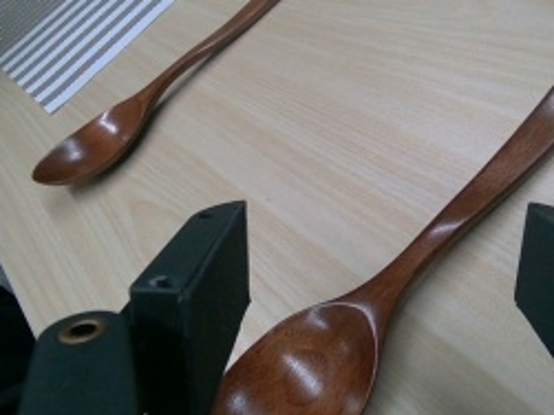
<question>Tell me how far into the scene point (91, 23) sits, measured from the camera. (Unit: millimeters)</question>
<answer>391</answer>
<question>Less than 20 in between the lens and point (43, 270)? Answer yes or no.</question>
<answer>yes</answer>
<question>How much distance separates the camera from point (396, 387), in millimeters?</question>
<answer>137</answer>
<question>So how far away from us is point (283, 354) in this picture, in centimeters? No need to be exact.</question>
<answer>15</answer>
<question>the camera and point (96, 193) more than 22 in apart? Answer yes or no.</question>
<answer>no</answer>
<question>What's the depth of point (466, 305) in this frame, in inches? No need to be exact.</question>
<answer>5</answer>
